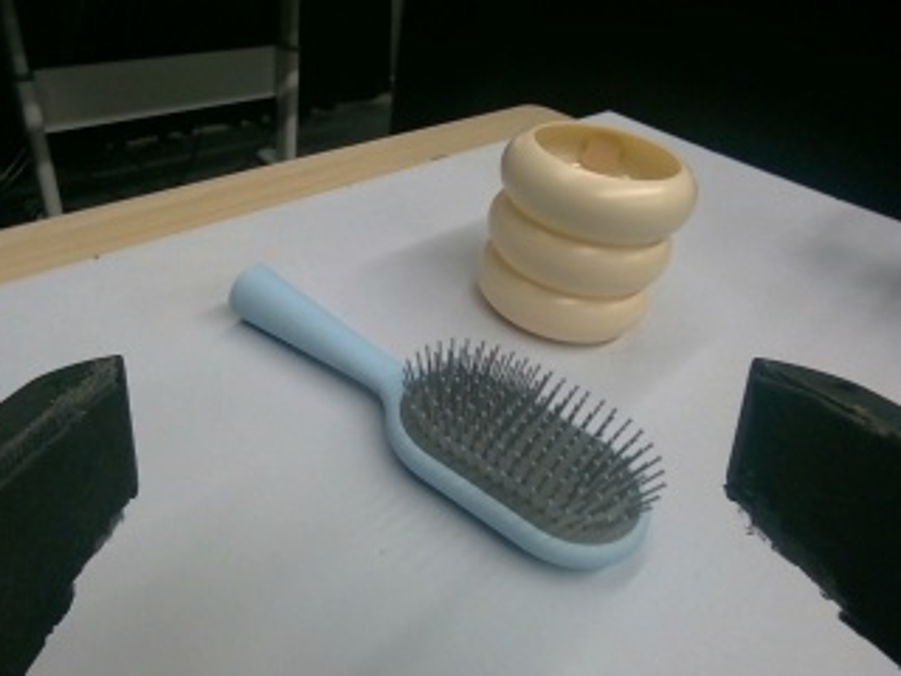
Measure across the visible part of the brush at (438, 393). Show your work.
Physical size ≈ 22.2 cm
Opposite edges: (250, 268), (644, 530)
Apparent size = √((644 - 250)² + (530 - 268)²) = 473 px
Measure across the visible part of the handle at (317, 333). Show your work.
Physical size ≈ 2.4 cm
Opposite edges: (304, 351), (332, 313)
Apparent size = √((332 - 304)² + (351 - 313)²) = 47 px
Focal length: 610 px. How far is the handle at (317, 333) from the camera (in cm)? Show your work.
Distance = focal length × physical size / apparent size = 610 × 2.4 / 47 = 31.1 cm
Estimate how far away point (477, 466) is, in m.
0.248
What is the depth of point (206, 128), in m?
2.177
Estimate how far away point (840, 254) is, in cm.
48.6
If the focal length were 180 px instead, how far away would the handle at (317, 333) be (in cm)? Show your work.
Distance = focal length × physical size / apparent size = 180 × 2.4 / 47 = 9.2 cm
